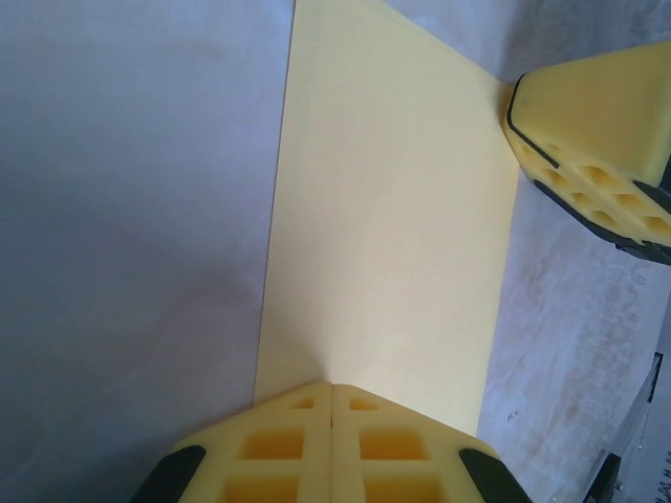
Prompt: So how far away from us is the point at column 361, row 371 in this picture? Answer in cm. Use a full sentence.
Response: The depth of the point at column 361, row 371 is 10.3 centimeters.

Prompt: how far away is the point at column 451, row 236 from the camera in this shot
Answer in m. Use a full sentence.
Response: The range from the camera to the point at column 451, row 236 is 0.118 meters.

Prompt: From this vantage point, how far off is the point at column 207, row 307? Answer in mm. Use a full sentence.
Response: The point at column 207, row 307 is at a depth of 69 millimeters.

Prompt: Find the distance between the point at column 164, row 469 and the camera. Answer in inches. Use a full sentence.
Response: The point at column 164, row 469 appears at a camera distance of 2.3 inches.

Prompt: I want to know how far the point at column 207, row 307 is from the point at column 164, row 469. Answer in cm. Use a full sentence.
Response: The point at column 207, row 307 and the point at column 164, row 469 sit about 2.5 centimeters from each other.

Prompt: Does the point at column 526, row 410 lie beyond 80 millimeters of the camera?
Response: yes

